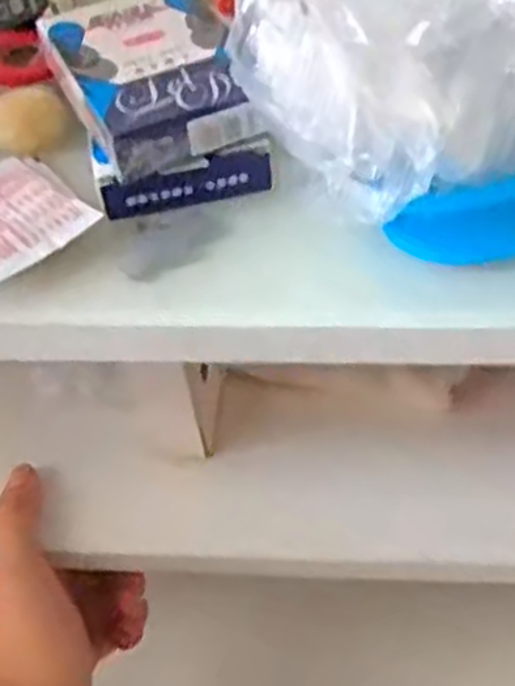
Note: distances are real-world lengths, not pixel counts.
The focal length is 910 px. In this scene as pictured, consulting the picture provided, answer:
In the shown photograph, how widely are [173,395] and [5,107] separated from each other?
145 mm

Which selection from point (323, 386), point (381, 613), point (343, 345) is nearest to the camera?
point (343, 345)

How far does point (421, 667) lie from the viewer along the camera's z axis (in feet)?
1.68

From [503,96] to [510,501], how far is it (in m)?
0.22

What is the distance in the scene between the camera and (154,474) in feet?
1.37

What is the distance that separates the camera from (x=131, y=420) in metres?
0.42

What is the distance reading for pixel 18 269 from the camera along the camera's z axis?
0.30 metres

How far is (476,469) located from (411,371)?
0.183ft

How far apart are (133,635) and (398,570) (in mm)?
127

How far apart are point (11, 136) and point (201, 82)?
93 millimetres

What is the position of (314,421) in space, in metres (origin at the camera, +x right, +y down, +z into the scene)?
(0.026, 0.036, 0.418)

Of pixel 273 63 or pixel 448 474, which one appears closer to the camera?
pixel 273 63

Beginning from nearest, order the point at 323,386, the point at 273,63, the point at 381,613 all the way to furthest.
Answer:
the point at 273,63 < the point at 323,386 < the point at 381,613

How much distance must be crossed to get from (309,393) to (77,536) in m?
0.12

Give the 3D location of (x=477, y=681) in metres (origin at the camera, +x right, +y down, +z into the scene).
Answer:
(0.123, 0.189, 0.500)

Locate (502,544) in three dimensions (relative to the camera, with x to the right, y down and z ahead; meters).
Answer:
(0.114, 0.093, 0.417)

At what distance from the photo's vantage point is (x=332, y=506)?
0.43m

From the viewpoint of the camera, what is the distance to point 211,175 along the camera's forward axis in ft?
1.02

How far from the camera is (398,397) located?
413 millimetres

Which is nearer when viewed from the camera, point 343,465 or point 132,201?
point 132,201

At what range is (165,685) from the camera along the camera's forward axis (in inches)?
20.62

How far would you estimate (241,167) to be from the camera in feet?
1.02

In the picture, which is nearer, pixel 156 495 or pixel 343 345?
pixel 343 345
